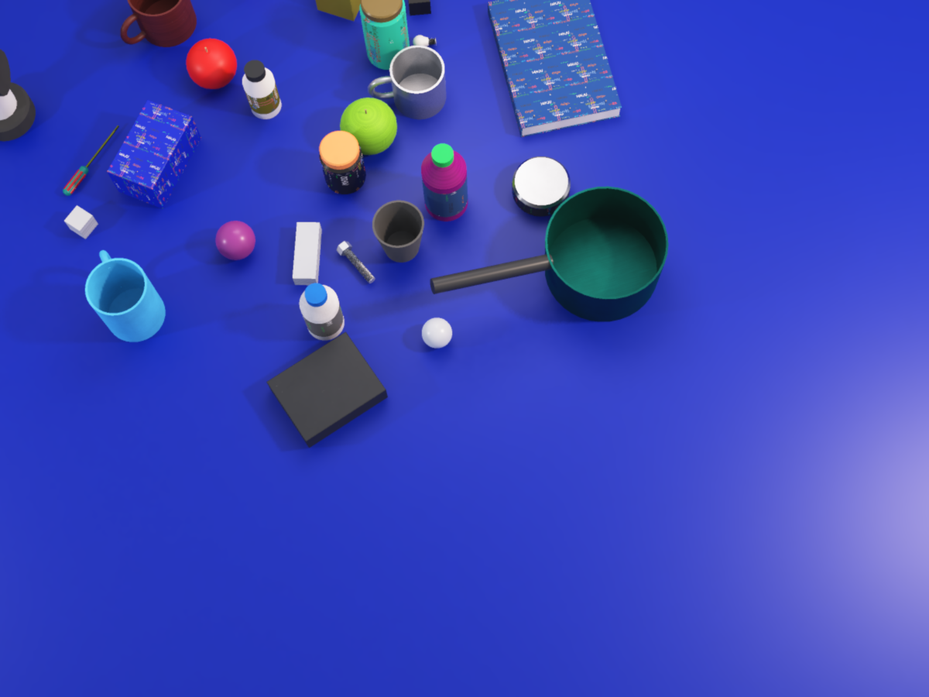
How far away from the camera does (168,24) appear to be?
2.006 m

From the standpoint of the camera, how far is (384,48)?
1.975 metres

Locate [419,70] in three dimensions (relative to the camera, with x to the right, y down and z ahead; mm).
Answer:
(-68, -423, 2023)

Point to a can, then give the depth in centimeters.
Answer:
[540, 186], 192.7 centimeters

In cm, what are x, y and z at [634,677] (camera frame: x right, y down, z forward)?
(22.1, 42.8, 172.8)

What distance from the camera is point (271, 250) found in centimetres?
194.1

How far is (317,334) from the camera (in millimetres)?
1876

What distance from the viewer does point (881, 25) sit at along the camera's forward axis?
2.045m

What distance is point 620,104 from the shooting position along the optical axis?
1.978m

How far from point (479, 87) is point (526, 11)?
0.458ft

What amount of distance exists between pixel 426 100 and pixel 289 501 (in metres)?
0.621

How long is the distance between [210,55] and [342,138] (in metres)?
0.257

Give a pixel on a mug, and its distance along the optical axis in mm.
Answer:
(121,294), 1919 mm

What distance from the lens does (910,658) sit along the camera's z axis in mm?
1728

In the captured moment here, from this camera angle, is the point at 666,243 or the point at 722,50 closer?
the point at 666,243

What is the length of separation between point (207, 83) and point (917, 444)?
3.779 ft

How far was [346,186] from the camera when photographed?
1937mm

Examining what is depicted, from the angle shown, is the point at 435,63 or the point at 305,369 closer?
the point at 305,369

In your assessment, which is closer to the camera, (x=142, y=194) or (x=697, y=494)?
(x=697, y=494)
